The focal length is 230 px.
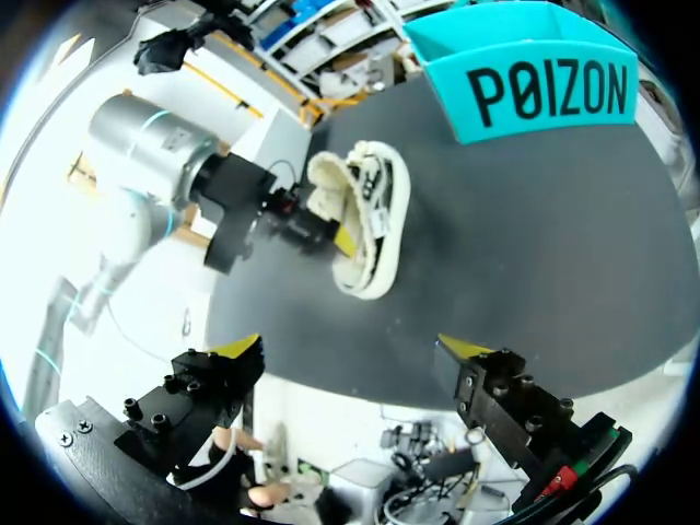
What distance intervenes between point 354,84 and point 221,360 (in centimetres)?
259.3

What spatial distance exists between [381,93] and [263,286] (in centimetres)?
57.2

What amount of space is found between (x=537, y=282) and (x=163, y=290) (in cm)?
167.7

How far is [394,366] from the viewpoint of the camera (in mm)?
268

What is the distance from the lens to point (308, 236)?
250mm

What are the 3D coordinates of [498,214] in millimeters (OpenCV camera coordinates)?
(188, -57, 248)

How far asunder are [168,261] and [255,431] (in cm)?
139.1

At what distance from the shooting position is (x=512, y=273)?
0.715ft

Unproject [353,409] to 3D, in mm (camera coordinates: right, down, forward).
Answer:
(20, 743, 980)

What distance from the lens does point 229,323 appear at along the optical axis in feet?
1.820

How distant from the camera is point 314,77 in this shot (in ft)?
6.412

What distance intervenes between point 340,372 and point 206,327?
0.982 meters

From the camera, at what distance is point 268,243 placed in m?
0.542

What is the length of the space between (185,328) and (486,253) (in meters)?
1.594

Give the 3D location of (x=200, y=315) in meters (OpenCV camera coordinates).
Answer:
(-0.815, 0.305, 1.056)

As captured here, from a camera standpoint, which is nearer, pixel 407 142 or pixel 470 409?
pixel 470 409

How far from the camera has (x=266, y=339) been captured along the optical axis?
43.6cm

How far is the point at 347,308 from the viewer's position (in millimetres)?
342

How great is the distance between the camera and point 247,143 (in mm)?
629

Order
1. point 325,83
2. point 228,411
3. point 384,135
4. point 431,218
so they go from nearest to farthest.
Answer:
point 228,411 → point 431,218 → point 384,135 → point 325,83

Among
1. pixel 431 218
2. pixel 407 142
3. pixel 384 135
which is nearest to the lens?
pixel 431 218

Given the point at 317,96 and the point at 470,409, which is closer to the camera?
the point at 470,409

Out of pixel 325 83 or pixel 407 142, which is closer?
pixel 407 142
